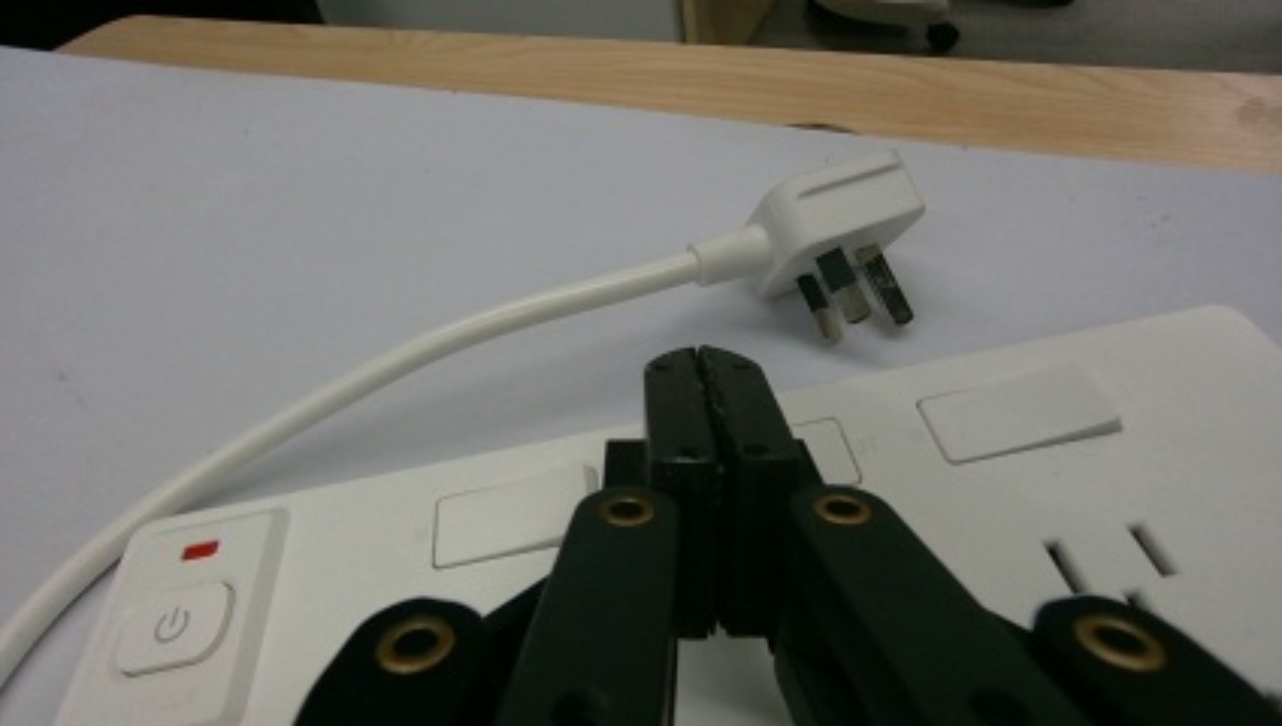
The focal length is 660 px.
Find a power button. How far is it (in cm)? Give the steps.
Position in the image: (176, 627)
Opposite edges: (119, 642), (228, 617)
Apparent size = √((228 − 119)² + (642 − 617)²) = 112 px
True size ≈ 1.9 cm
Depth = focal length × true size / apparent size = 660 × 1.9 / 112 = 11.2 cm
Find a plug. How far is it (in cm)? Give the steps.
Position in the image: (829, 219)
Opposite edges: (824, 171), (856, 322)
Apparent size = √((856 − 824)² + (322 − 171)²) = 154 px
True size ≈ 3.4 cm
Depth = focal length × true size / apparent size = 660 × 3.4 / 154 = 14.6 cm
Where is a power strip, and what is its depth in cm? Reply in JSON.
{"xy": [1071, 455], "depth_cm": 10.6}
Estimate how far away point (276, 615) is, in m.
0.108
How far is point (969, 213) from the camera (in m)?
0.184
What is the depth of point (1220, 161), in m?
0.212
